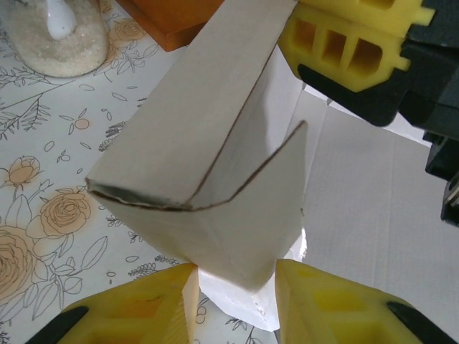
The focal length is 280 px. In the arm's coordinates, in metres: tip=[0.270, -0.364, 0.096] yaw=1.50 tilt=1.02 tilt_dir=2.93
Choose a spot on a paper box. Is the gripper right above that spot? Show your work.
Paper box: pixel (201, 173)
Spot straight below the gripper: (237, 274)
Error right in the picture ≈ -0.019 m
Error up in the picture ≈ 0.009 m
Picture right, in the arm's axes = (cos(yaw), sin(yaw)) = (cos(1.50), sin(1.50)) = (0.071, 0.997)
Picture up, in the arm's axes = (-sin(yaw), cos(yaw)) = (-0.997, 0.071)
Move = error right × picture right + error up × picture up = -0.019 × (0.071, 0.997) + 0.009 × (-0.997, 0.071) = (-0.010, -0.018) m
Goal = tip + move = (0.270, -0.364) + (-0.010, -0.018) = (0.260, -0.382) m
Distance to move = √((-0.010)² + (-0.018)²) = 0.021 m
Lined up (within 0.02 m)? 0.021 ≥ 0.02, so no
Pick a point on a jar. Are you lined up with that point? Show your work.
Jar: pixel (77, 50)
Spot straight below the gripper: (237, 274)
Error right in the picture ≈ -0.103 m
Error up in the picture ≈ 0.158 m
Picture right, in the arm's axes = (cos(yaw), sin(yaw)) = (cos(1.50), sin(1.50)) = (0.071, 0.997)
Picture up, in the arm's axes = (-sin(yaw), cos(yaw)) = (-0.997, 0.071)
Move = error right × picture right + error up × picture up = -0.103 × (0.071, 0.997) + 0.158 × (-0.997, 0.071) = (-0.165, -0.091) m
Goal = tip + move = (0.270, -0.364) + (-0.165, -0.091) = (0.105, -0.455) m
Distance to move = √((-0.165)² + (-0.091)²) = 0.188 m
Lined up (within 0.02 m)? 0.188 ≥ 0.02, so no
